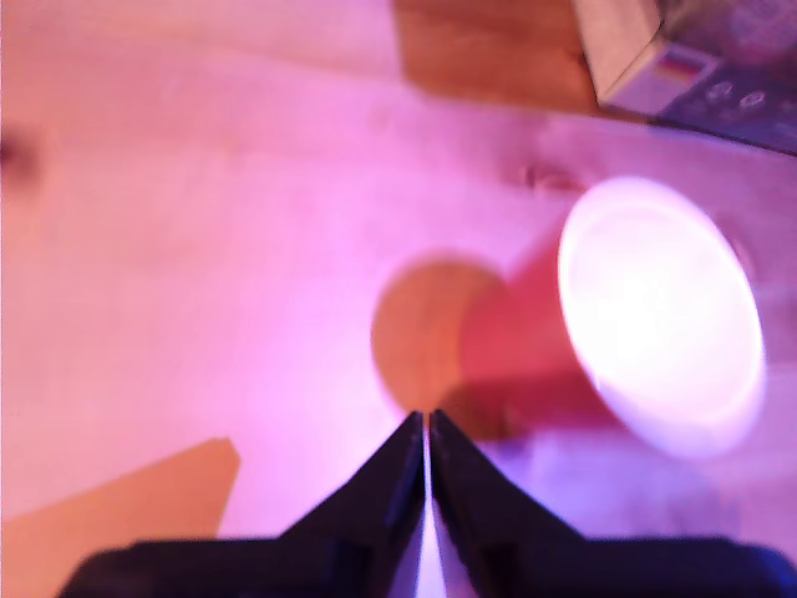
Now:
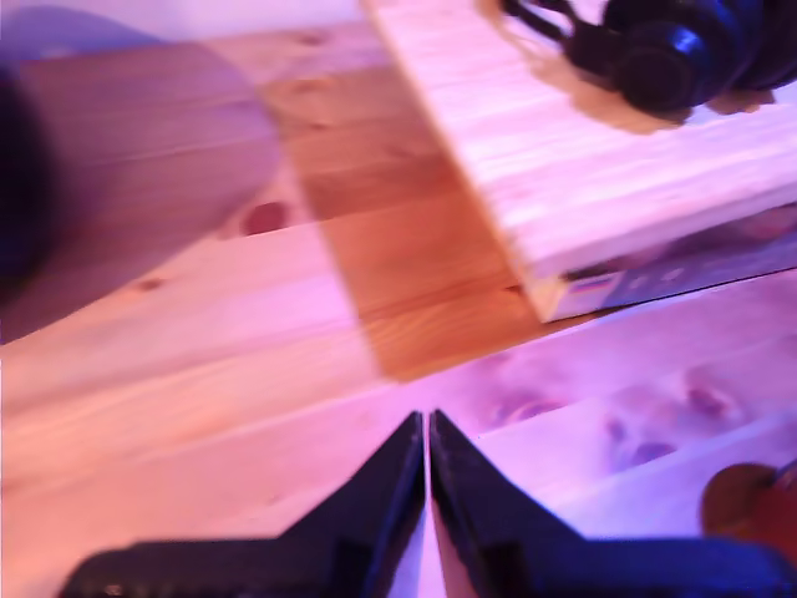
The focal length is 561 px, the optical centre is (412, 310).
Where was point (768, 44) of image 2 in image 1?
out of view
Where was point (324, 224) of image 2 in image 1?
out of view
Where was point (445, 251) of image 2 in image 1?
out of view
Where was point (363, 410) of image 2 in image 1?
[374, 102]
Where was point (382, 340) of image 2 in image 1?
[417, 39]
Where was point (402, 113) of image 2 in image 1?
out of view
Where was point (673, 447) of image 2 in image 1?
hidden
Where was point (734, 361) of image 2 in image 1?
[760, 224]
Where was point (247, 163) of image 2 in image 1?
out of view
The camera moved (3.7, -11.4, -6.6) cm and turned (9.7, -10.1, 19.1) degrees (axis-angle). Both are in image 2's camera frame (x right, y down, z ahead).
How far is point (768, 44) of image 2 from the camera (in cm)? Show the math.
Same point in image 1: out of view, so can't triangulate
Depth by eye ≈ 27.8 cm
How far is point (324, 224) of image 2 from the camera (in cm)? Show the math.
Same point in image 1: out of view, so can't triangulate
Depth by eye ≈ 42.7 cm
